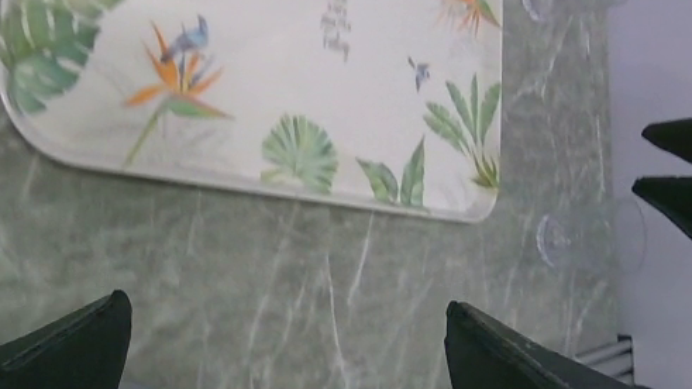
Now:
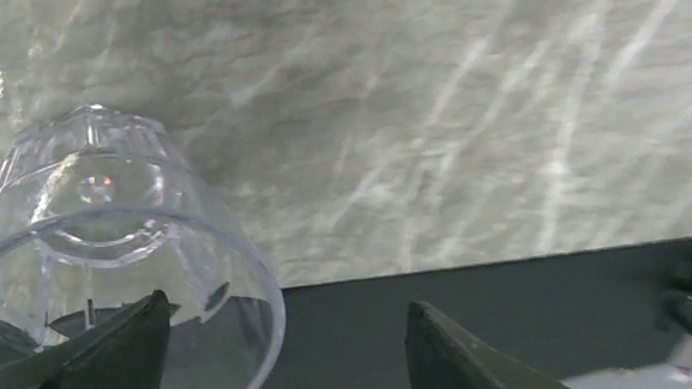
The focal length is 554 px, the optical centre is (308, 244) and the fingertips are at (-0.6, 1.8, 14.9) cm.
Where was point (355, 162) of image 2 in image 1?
[209, 379]
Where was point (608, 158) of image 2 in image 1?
[370, 351]
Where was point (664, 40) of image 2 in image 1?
[370, 278]
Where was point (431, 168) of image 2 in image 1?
[258, 376]
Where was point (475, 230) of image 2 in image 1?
out of view
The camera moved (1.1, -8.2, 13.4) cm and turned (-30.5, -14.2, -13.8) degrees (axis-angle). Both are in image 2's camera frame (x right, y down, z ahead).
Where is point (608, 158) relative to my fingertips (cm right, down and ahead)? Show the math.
In image 1: (370, 351)
Lens distortion: small
Without the rotation = (370, 351) rotated by (30.5, 14.2, 13.8) degrees = (530, 78)
Parallax in y = 78 - 158 = -80 px
Pixels from centre = 78 - 244 = -166 px
Depth = (focal length · move down - pixels from centre · move ahead) / parallax = (554 · (-8.2) - (-166) · 13.4) / (-80) = (-4542.8 - (-2224.4)) / (-80) = -2318.4 / (-80) = 29.0 cm
Right of the camera ≈ 15.9 cm
Down from the camera ≈ -4.6 cm
Offset = (right, down, depth) - fingertips = (15.9, -4.6, 29.0) - (-0.6, 1.8, 14.9) = (16.5, -6.4, 14.1) cm
Between the fingers? no
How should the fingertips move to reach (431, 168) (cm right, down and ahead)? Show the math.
In image 1: (258, 376)
Lens distortion: small
Without the rotation = (258, 376) rotated by (30.5, 14.2, 13.8) degrees = (405, 76)
Parallax in y = 76 - 168 = -92 px
Pixels from centre = 76 - 244 = -168 px
Depth = (focal length · move down - pixels from centre · move ahead) / parallax = (554 · (-8.2) - (-168) · 13.4) / (-92) = (-4542.8 - (-2251.2)) / (-92) = -2291.6 / (-92) = 24.9 cm
Right of the camera = (x - centre x) · depth / focal length = (431 - 308) · 24.9 / 554 = 5.5 cm
Down from the camera = (y - centre y) · depth / focal length = (168 - 244) · 24.9 / 554 = -3.4 cm
Offset = (right, down, depth) - fingertips = (5.5, -3.4, 24.9) - (-0.6, 1.8, 14.9) = (6.1, -5.2, 10.0) cm
Between the fingers? no
